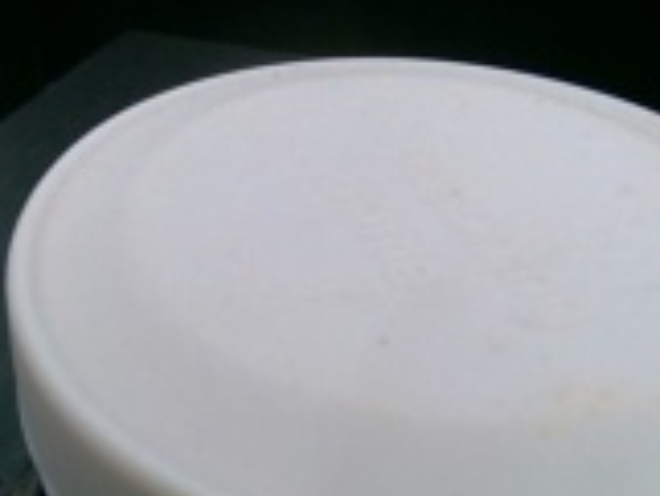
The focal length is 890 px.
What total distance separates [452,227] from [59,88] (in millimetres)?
413

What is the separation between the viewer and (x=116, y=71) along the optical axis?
0.466m

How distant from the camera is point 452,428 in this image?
0.195ft

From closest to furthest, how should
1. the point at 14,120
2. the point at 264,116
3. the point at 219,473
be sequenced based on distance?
1. the point at 219,473
2. the point at 264,116
3. the point at 14,120

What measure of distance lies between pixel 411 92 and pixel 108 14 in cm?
148.2

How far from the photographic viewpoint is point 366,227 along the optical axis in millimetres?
74

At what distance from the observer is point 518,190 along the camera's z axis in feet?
0.259

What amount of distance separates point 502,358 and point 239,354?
0.74 inches

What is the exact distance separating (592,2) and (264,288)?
1.108 metres

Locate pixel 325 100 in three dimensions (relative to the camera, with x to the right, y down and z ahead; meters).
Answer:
(-0.001, -0.014, 0.088)

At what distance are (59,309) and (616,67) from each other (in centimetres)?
113.6

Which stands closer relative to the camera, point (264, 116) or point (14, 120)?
point (264, 116)

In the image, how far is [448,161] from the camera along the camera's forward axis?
82mm

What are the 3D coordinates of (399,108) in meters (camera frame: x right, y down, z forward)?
(0.007, -0.013, 0.088)

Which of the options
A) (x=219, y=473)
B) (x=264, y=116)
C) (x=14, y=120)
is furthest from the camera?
(x=14, y=120)

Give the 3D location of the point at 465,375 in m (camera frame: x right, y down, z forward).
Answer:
(0.010, 0.009, 0.063)

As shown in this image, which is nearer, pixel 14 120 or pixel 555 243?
pixel 555 243

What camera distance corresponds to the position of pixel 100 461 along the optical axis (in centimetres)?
5.7

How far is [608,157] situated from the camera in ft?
0.272

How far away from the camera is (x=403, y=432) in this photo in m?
0.059

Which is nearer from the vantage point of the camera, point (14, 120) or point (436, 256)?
point (436, 256)

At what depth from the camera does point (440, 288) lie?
6.9cm
